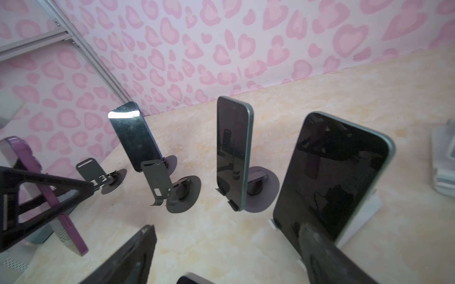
I need to know which of the phone at x=332, y=177 and the dark stand at x=263, y=194 is closer to the gripper fingertips.
The answer is the phone.
